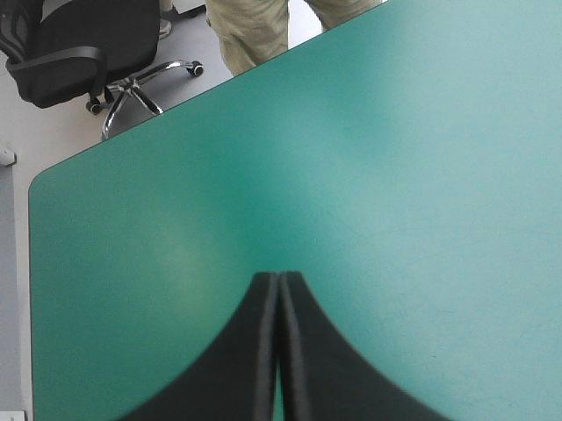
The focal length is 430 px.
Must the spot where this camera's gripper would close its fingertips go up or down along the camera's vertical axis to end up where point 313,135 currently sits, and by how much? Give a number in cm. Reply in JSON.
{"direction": "up", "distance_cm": 10.2}

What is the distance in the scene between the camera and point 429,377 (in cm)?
40.7

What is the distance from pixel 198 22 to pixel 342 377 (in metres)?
2.388

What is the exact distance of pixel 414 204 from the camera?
485 millimetres

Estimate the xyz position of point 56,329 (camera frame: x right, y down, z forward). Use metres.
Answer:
(-0.284, 0.181, 0.565)

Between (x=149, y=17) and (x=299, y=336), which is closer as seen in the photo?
(x=299, y=336)

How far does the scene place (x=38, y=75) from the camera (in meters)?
1.578

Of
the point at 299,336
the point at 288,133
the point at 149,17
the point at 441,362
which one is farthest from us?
the point at 149,17

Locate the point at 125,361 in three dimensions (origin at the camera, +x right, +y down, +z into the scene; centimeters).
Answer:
(-17.8, 20.2, 51.1)

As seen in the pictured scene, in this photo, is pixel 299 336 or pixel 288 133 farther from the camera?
pixel 288 133

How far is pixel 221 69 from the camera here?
2029 millimetres

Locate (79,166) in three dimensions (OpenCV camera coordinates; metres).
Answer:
(-0.310, -0.036, 0.686)

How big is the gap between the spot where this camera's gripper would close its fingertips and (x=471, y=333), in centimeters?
35.9

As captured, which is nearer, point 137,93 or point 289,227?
point 289,227

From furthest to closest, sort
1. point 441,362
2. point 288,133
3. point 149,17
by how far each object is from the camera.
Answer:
1. point 149,17
2. point 288,133
3. point 441,362

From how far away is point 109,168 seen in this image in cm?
66.2

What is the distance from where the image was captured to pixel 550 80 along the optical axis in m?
0.501

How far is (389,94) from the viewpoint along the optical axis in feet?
1.843

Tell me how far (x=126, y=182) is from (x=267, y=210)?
233 millimetres

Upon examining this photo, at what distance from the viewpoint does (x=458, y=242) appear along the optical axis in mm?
452

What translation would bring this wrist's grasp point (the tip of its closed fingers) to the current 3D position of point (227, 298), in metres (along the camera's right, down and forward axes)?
(-0.059, 0.096, 0.385)

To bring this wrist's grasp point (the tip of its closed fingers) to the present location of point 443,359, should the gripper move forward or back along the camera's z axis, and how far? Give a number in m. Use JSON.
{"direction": "forward", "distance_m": 0.290}

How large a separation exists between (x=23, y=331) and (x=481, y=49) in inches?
71.58

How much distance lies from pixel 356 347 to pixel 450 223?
0.535 feet

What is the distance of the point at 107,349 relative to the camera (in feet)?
1.727

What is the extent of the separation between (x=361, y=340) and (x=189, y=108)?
42.0 cm

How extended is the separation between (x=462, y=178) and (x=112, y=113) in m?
1.762
